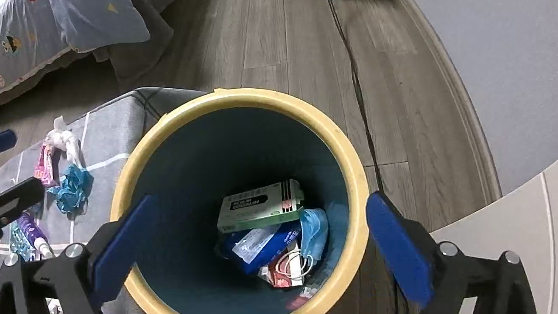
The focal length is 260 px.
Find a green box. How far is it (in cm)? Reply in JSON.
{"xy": [259, 207], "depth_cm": 38.9}
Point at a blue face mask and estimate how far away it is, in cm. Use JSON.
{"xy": [315, 228], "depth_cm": 35.1}
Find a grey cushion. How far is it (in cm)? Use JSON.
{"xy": [111, 138], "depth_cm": 34.1}
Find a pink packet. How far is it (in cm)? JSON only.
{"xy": [43, 165], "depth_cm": 34.3}
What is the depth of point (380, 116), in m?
0.521
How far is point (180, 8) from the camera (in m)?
0.957
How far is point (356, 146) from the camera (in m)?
0.500
